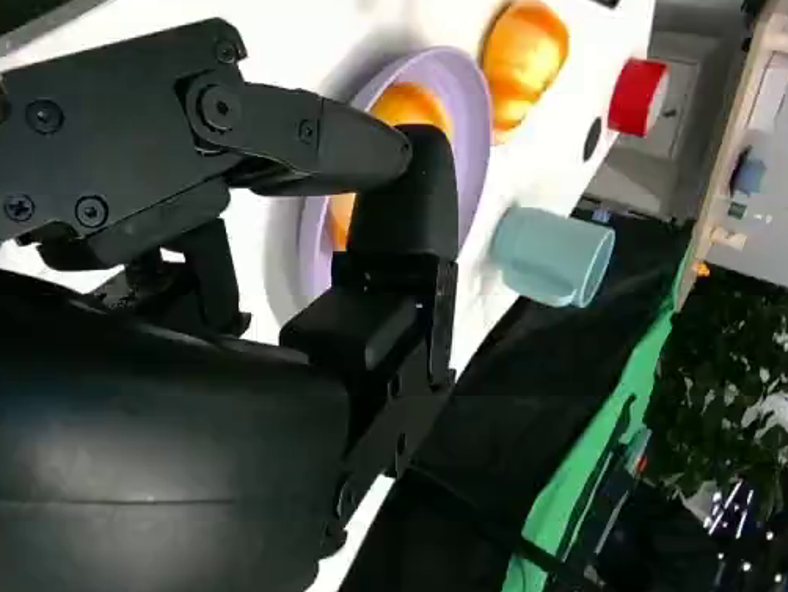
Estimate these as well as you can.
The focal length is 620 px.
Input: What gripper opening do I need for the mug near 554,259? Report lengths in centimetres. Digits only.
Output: 11.2
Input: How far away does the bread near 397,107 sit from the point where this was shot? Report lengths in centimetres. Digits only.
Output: 31.9
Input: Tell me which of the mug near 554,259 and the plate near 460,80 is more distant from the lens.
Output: mug
